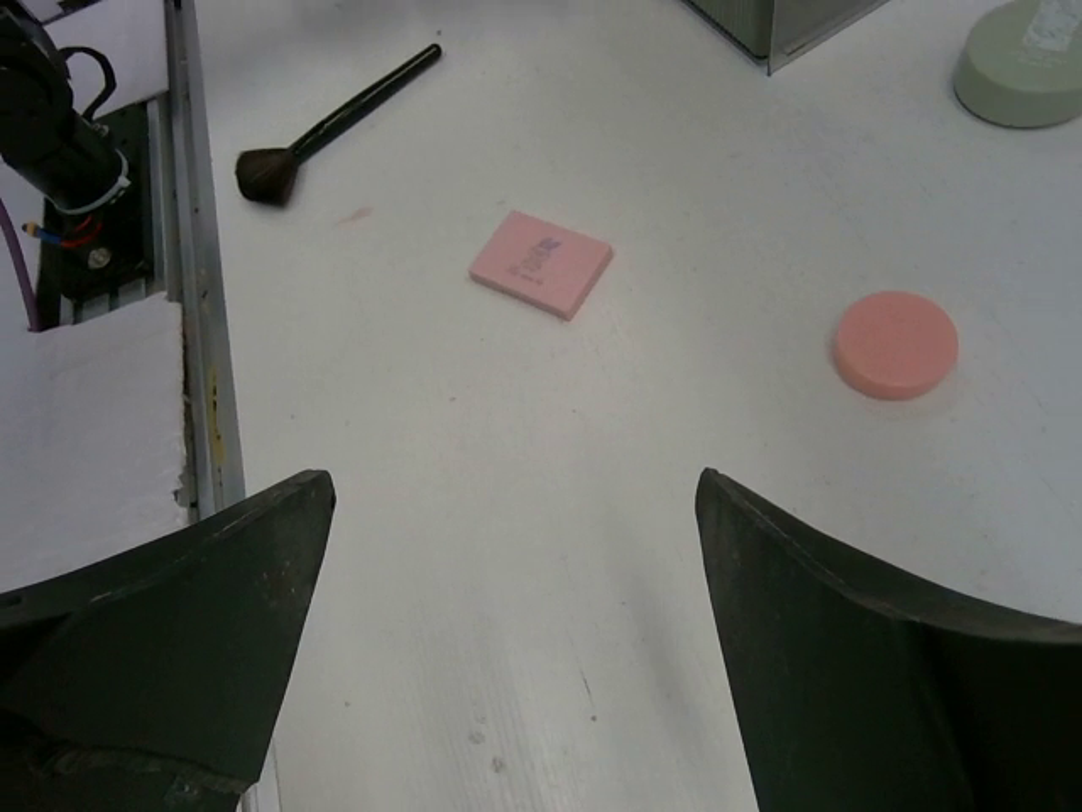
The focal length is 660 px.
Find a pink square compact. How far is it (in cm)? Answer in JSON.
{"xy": [541, 264], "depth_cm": 39.9}
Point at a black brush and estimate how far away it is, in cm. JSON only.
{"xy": [340, 127], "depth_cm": 50.1}
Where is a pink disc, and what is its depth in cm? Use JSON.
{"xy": [895, 344], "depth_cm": 32.3}
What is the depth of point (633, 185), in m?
0.421
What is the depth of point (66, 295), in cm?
48.8
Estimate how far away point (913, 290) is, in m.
0.350
